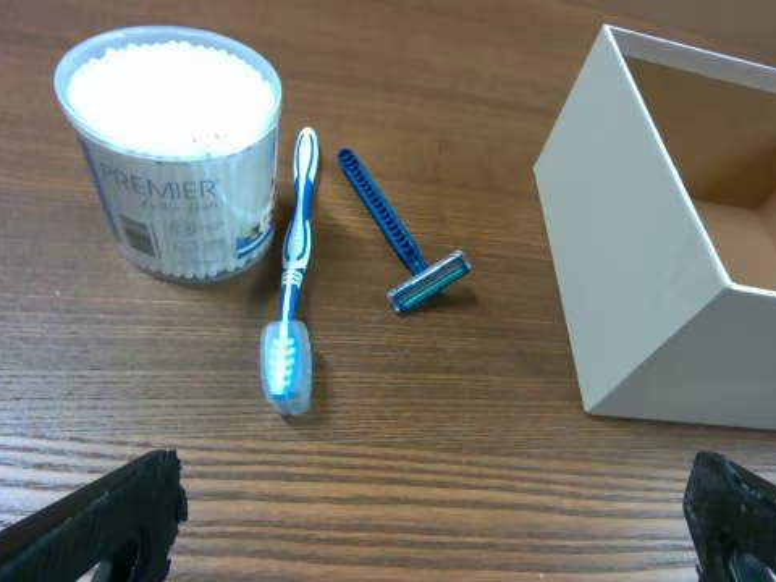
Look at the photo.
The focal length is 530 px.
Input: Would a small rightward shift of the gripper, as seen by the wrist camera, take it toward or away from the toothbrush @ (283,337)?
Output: away from
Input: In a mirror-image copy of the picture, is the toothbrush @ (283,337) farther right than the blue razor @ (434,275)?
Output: yes
